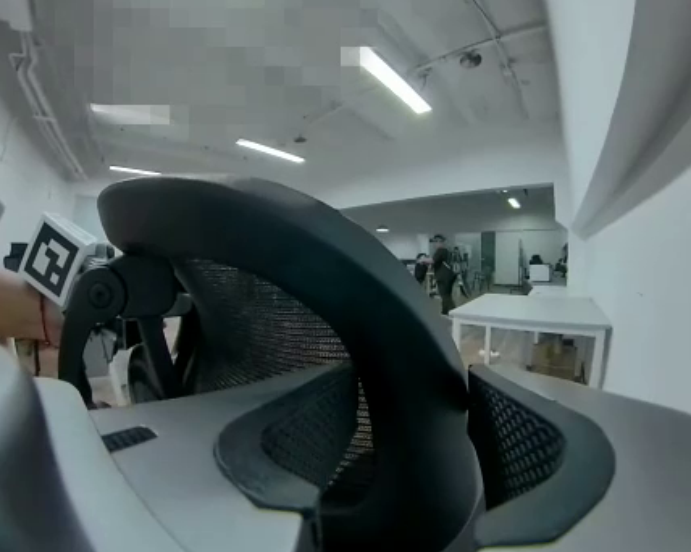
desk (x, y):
536,312
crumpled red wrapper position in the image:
Not found.
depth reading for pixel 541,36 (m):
1.01
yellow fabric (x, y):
Not found.
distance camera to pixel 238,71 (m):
2.68
